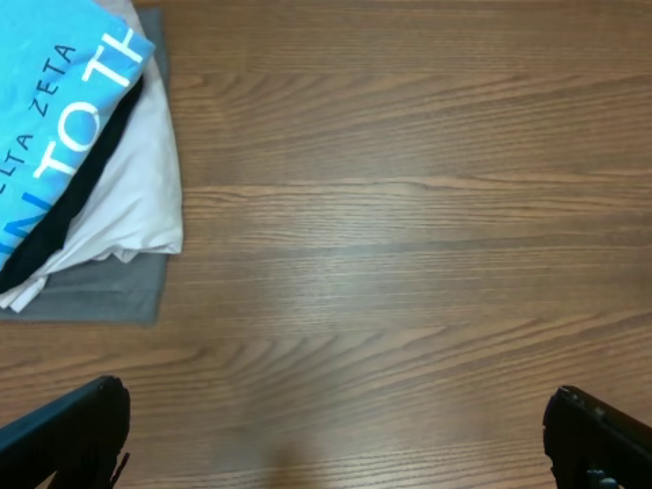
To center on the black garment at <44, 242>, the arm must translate left.
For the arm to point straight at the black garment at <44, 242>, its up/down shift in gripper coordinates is 8.4 cm down.
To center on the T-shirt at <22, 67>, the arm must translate left.
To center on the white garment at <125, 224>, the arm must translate left.
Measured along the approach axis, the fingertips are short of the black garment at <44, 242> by 25.4 cm.
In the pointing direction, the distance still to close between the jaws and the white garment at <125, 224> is 28.0 cm.
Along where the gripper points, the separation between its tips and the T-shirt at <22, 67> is 27.6 cm.
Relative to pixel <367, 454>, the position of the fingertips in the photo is higher.
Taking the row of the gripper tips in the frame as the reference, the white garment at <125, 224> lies above it.
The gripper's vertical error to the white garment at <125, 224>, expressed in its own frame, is 8.0 cm down.
